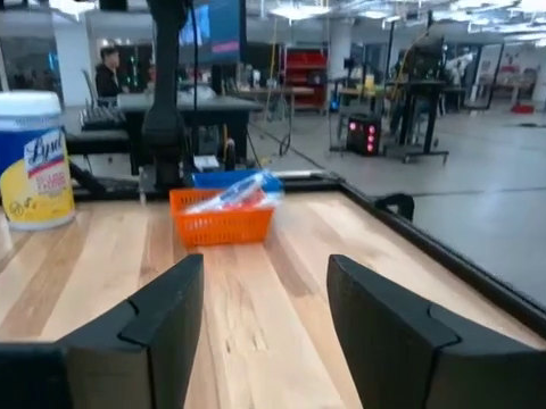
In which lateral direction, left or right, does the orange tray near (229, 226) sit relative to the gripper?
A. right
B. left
B.
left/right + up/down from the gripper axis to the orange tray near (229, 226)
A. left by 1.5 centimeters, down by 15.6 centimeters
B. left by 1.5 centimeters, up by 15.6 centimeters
A.
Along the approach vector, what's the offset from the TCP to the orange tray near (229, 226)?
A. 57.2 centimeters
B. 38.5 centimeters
B.
